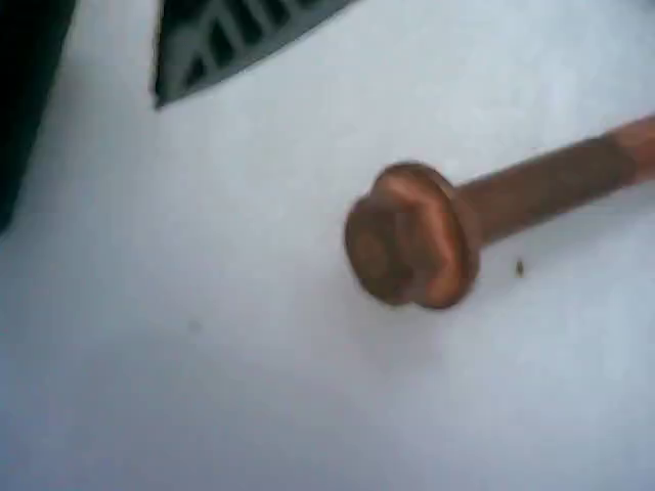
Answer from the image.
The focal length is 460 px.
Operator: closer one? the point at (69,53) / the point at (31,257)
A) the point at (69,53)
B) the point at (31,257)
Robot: A)
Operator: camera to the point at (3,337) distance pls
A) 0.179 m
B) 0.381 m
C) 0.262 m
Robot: A)
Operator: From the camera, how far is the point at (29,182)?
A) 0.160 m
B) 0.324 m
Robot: A)
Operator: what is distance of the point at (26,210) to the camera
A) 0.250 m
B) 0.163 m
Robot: B)
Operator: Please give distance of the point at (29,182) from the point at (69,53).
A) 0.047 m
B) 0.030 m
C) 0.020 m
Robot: A)
